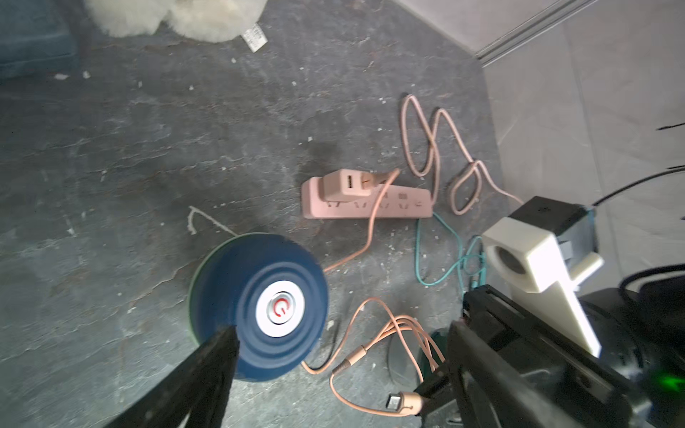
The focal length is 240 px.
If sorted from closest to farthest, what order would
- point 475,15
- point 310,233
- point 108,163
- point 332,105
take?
point 108,163 < point 310,233 < point 332,105 < point 475,15

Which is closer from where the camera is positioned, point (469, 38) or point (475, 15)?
point (475, 15)

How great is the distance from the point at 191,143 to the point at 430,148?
399 millimetres

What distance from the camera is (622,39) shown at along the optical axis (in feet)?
1.74

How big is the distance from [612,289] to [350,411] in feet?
0.91

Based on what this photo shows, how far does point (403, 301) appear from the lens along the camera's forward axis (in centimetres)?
36.5

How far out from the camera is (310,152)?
12.03 inches

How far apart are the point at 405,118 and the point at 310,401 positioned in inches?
16.51

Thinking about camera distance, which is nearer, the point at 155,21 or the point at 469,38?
the point at 155,21

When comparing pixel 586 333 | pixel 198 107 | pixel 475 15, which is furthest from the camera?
pixel 475 15

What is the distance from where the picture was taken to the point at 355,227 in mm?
331

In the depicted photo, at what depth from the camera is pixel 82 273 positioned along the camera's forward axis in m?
0.17

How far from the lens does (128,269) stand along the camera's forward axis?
7.47 inches

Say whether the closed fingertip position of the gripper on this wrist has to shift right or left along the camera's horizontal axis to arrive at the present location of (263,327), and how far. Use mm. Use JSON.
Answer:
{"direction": "left", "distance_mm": 45}

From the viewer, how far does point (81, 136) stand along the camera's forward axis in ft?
0.60

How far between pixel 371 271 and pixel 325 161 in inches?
6.16

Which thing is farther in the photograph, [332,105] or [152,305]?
[332,105]

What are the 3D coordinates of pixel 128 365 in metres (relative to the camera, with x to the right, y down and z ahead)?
(-0.162, 0.115, 0.182)

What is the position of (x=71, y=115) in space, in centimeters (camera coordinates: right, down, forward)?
(-20.7, -6.4, 18.3)

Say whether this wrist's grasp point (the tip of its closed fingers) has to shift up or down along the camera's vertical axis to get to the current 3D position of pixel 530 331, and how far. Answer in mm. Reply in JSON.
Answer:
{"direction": "down", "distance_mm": 24}

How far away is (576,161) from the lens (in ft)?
1.98

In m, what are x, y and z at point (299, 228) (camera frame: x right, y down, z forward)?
(-0.049, 0.026, 0.281)

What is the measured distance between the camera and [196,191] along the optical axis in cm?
22.5

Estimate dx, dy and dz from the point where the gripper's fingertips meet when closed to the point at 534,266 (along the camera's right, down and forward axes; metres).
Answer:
(0.102, -0.020, 0.031)

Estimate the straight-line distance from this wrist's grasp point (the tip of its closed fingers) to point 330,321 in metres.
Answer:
0.21

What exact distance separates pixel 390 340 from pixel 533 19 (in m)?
0.82

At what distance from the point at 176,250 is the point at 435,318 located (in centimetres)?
39.0
